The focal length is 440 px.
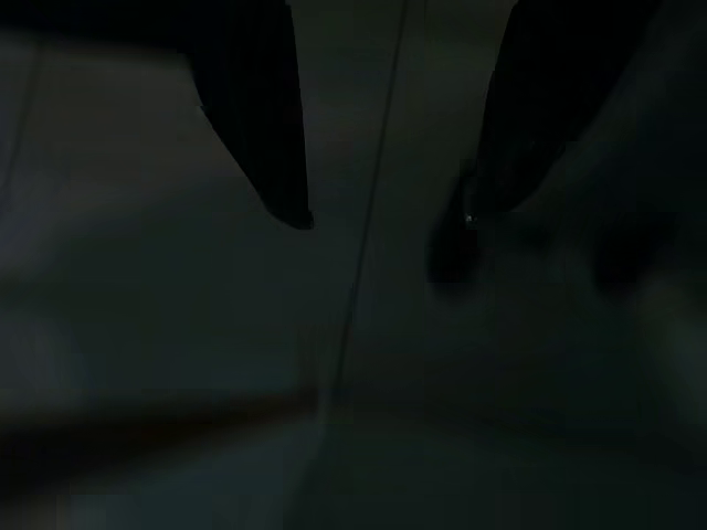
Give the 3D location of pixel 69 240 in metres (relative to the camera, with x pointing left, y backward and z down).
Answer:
(0.556, -0.842, -0.068)

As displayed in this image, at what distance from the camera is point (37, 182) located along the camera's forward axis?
0.849m

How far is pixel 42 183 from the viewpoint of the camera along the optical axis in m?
0.848

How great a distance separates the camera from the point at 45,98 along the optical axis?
33.39 inches

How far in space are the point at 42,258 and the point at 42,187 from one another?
5.54 inches

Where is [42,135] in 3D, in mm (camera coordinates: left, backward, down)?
(614, -849, -275)

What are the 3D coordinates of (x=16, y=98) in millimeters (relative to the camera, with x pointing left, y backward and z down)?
(670, -854, -348)

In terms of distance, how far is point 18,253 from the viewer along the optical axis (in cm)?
85.1

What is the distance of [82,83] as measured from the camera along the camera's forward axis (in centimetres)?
83.9

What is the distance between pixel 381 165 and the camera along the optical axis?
2.034ft

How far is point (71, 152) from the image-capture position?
0.842 meters

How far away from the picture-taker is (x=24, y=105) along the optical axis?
853mm

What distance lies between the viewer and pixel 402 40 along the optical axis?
0.613 m
